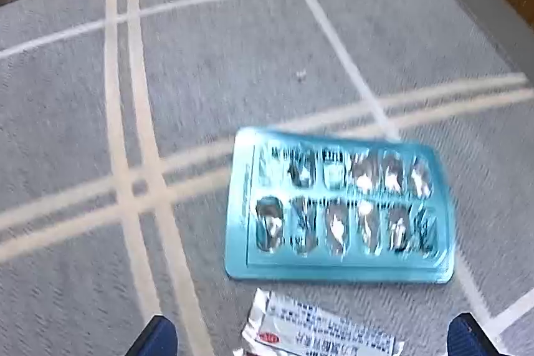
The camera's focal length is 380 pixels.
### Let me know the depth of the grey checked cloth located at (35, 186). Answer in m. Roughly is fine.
~0.14 meters

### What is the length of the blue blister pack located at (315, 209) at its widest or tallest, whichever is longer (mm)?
~97 millimeters

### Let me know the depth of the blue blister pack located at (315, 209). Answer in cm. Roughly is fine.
~15 centimeters

